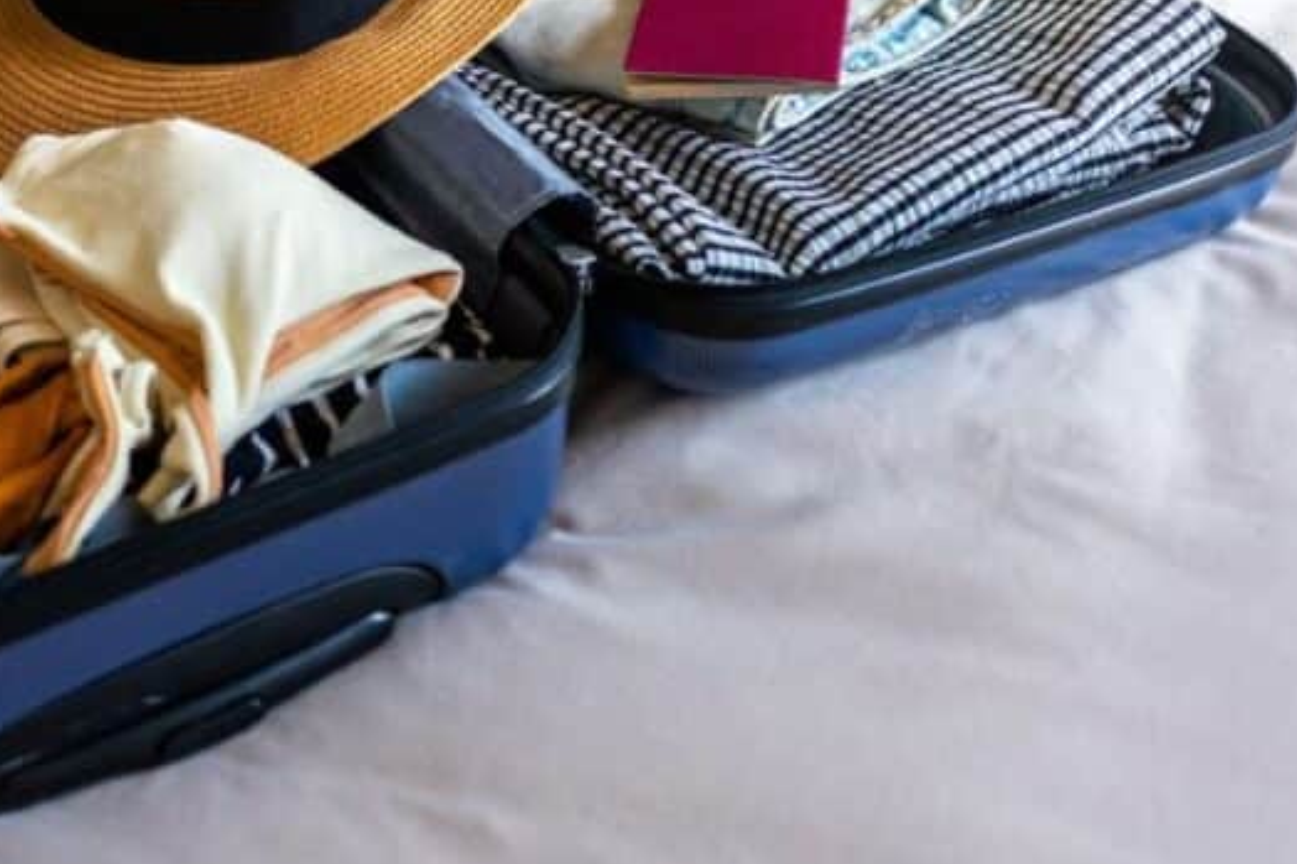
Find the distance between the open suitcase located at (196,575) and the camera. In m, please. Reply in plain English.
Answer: The depth of the open suitcase located at (196,575) is 1.24 meters.
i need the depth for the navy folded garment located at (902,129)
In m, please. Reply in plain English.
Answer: The camera is separated from the navy folded garment located at (902,129) by 1.45 meters.
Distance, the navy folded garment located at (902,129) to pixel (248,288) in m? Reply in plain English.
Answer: The 3D distance between the navy folded garment located at (902,129) and pixel (248,288) comes to 0.33 meters.
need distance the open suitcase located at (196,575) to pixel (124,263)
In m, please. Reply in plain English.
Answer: In the real scene, the open suitcase located at (196,575) and pixel (124,263) are separated by 0.13 meters, point to point.
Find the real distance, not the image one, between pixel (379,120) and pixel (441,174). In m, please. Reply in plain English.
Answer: distance from pixel (379,120) to pixel (441,174) is roughly 0.04 meters
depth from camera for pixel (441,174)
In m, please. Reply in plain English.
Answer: The z-distance from the camera to pixel (441,174) is 1.42 meters.
